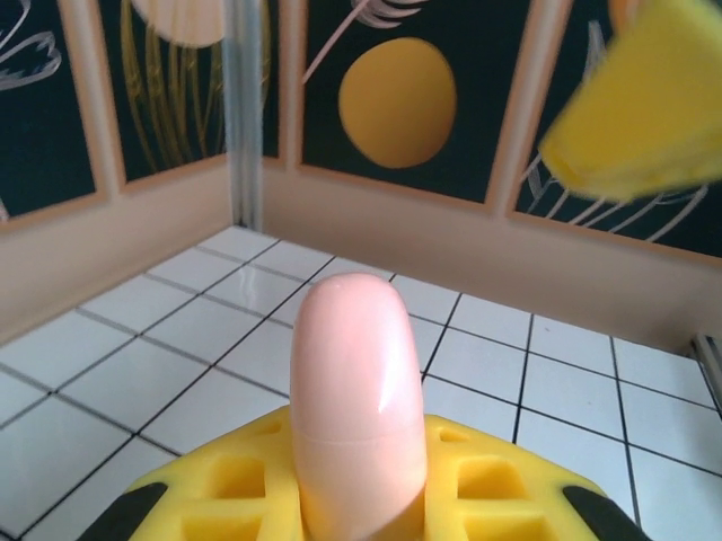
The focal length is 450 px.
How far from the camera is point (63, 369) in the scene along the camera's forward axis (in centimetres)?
43.3

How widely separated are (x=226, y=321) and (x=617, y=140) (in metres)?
0.486

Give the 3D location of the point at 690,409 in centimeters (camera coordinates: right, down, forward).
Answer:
(35.3, 14.6, 47.0)

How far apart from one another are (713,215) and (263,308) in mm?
568

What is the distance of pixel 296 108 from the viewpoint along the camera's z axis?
711mm

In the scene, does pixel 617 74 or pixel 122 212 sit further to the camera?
pixel 122 212

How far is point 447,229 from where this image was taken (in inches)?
27.18

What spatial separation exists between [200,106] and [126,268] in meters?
0.263

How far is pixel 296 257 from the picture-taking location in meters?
0.683

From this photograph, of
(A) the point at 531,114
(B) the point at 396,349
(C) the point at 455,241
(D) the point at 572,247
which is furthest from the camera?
(C) the point at 455,241

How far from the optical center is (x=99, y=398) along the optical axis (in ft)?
1.334

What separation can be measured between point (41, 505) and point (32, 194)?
0.319 metres

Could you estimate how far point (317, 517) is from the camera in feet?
0.199

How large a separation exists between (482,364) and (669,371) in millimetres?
230

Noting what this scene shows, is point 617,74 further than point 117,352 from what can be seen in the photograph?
No

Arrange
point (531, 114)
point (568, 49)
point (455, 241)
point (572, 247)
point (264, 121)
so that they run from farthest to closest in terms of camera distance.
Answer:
point (264, 121) > point (455, 241) > point (572, 247) > point (531, 114) > point (568, 49)

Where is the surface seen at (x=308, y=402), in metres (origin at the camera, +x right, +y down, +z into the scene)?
(-0.007, 0.018, 0.062)

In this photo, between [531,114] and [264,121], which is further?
[264,121]

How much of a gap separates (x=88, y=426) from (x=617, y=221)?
2.120 ft

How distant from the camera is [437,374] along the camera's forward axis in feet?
1.580

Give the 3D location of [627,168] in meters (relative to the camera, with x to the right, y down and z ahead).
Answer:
(0.061, -0.024, 0.101)

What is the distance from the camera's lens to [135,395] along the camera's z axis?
0.414 m

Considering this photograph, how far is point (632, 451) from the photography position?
1.354ft
